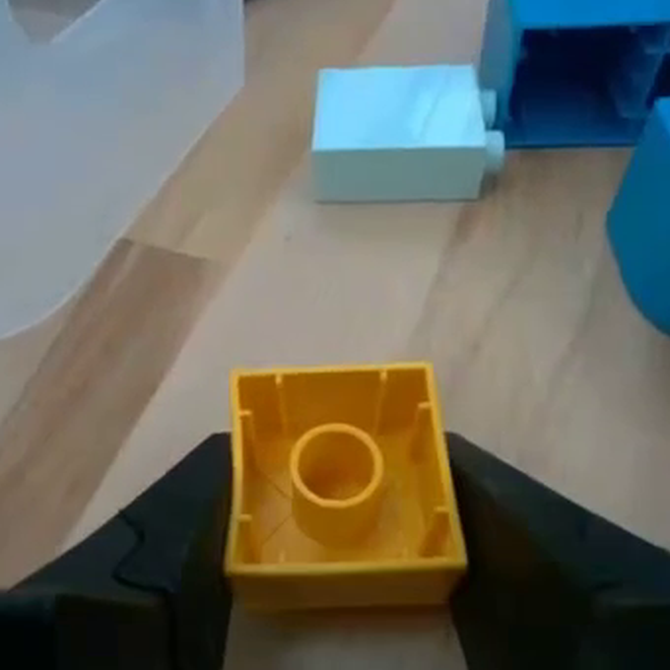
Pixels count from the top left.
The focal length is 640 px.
The Euclidean distance from the small yellow brick at (347, 477) to the pale mint brick at (395, 131) measures 8.4 cm.
The small yellow brick at (347, 477) is at a depth of 10.1 cm.
Side to side, the width of the pale mint brick at (395, 131) is about 3.9 cm.
The distance from the camera to the pale mint brick at (395, 131) is 14.5 cm.
